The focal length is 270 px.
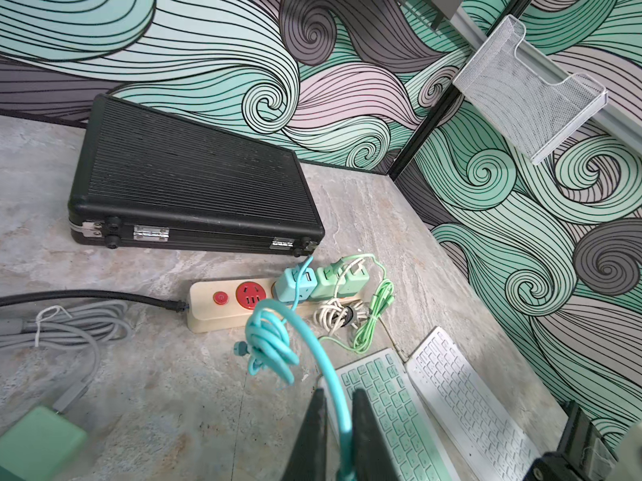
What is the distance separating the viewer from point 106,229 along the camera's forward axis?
0.299 m

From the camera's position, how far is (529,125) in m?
0.552

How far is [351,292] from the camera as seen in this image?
392 millimetres

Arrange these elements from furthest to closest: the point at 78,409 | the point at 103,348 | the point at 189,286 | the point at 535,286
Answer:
the point at 535,286 → the point at 189,286 → the point at 103,348 → the point at 78,409

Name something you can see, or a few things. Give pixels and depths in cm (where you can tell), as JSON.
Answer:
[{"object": "beige power strip", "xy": [208, 308], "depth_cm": 30.5}, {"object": "teal charger cube", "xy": [290, 283], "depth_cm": 31.2}, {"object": "cable", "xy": [322, 353]}]

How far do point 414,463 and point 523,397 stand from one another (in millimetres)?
337

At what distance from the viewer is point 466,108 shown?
72.5cm

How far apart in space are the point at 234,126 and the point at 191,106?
8.3 centimetres

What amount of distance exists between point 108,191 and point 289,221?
0.666 ft

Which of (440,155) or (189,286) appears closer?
(189,286)

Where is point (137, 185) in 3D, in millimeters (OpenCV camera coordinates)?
(-202, -57, 317)

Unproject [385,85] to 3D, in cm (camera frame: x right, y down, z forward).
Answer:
(16.1, -35.3, 65.5)

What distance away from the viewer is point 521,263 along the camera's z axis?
0.645 m

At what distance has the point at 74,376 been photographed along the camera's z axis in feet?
0.805

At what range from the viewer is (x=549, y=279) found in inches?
23.80

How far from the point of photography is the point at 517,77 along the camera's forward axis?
1.856 ft

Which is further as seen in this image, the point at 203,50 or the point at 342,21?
the point at 342,21

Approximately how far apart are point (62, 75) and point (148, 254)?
0.913 ft
